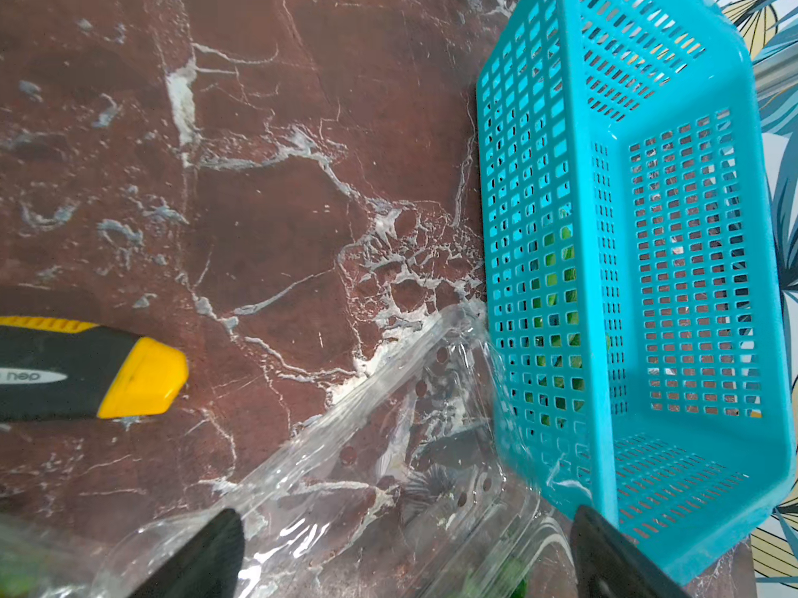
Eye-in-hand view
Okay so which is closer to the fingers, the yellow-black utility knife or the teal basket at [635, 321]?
the yellow-black utility knife
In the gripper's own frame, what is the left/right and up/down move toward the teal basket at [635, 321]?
23.4 cm to the right, 7.8 cm down
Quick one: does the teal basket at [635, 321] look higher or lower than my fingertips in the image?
higher
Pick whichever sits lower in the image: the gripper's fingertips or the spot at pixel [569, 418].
the gripper's fingertips
